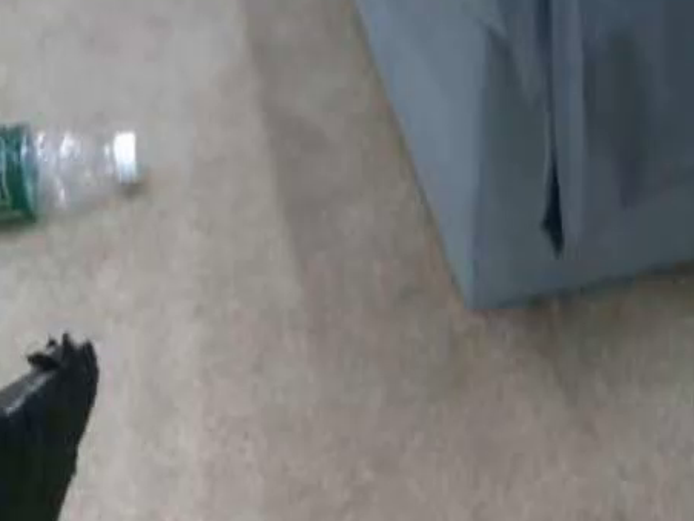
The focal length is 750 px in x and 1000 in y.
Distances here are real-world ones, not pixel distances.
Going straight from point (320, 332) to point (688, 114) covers 27.3 cm.
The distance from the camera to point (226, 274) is 61.4 cm.
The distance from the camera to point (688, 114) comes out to 42.1 cm.
